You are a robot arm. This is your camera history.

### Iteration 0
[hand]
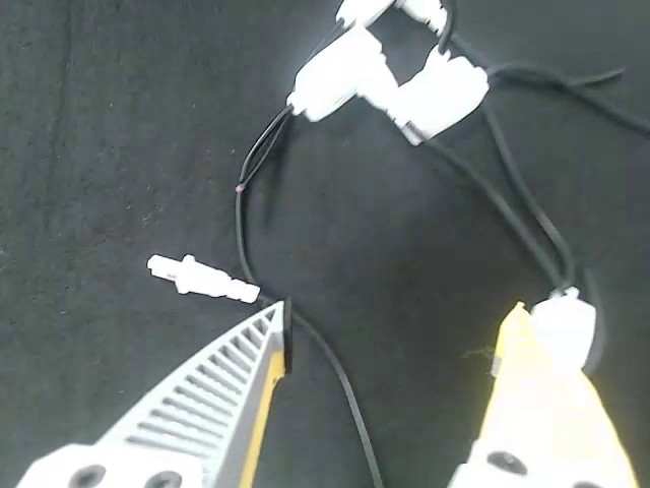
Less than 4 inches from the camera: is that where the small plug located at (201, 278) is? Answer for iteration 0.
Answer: no

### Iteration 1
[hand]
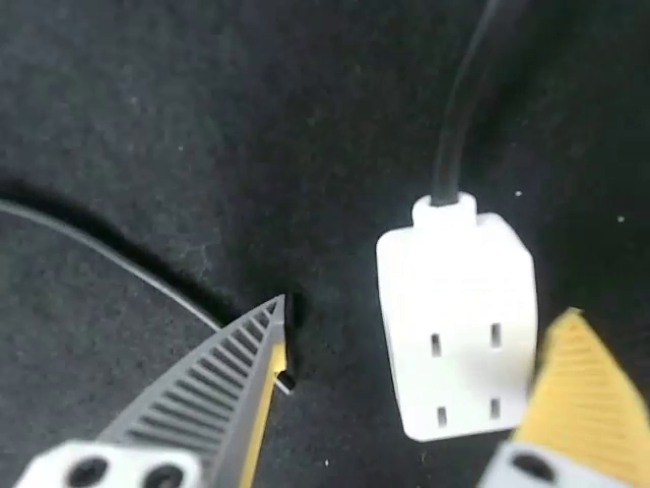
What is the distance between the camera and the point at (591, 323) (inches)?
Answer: approx. 4.7 inches
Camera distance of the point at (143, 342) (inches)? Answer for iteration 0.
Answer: approx. 9.0 inches
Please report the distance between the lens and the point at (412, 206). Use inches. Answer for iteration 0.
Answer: approx. 10.4 inches
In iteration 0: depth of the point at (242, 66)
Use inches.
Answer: approx. 10.6 inches
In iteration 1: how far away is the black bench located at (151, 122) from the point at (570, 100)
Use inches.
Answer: approx. 3.5 inches
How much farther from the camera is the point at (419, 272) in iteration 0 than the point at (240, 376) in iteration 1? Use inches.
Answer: 6.3 inches
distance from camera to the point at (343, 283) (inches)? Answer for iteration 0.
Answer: approx. 9.8 inches
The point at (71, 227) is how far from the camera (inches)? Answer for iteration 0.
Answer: approx. 9.3 inches
